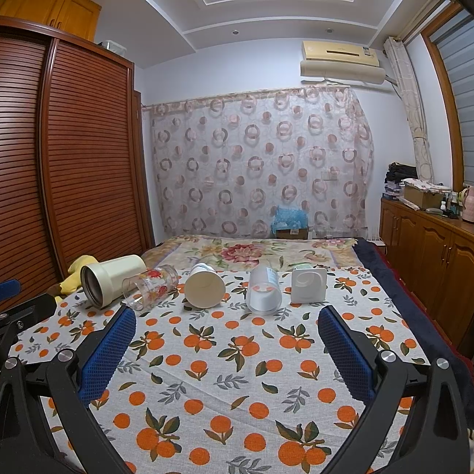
If this photo were cropped to just its left half, would most of the yellow cloth at (70, 283) survive the crop?
[a] no
[b] yes
Answer:
[b] yes
If the camera pans right, will the yellow cloth at (70, 283) drift toward the middle of the frame?
[a] no
[b] yes
Answer:
[a] no
